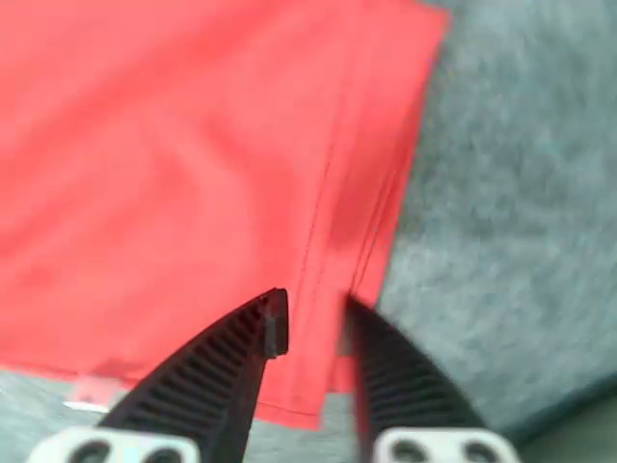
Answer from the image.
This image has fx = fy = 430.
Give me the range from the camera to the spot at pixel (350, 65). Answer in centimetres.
Estimated at 11.6 centimetres.
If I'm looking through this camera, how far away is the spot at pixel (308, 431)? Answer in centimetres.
Somewhere near 19.6 centimetres.
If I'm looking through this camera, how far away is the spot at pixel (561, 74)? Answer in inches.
Depth: 4.7 inches.
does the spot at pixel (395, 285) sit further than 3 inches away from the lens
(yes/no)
Yes.
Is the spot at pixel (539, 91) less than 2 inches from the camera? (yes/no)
No.
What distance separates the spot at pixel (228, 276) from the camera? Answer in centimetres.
Depth: 15.0 centimetres.
